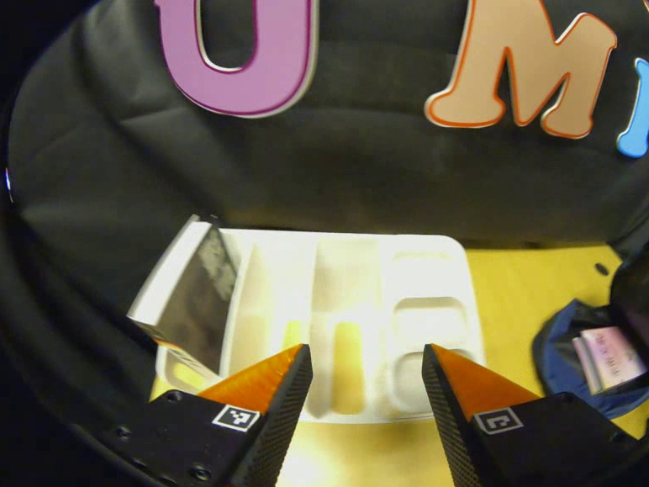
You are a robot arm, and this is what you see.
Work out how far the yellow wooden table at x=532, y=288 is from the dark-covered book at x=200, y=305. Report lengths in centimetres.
about 64.0 cm
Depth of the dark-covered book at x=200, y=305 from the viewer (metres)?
about 0.256 m
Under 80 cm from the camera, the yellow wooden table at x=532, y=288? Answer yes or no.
yes
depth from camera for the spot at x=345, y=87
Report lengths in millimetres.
about 259 mm
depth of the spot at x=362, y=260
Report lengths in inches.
about 13.9 in
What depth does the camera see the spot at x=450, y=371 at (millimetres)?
about 103 mm
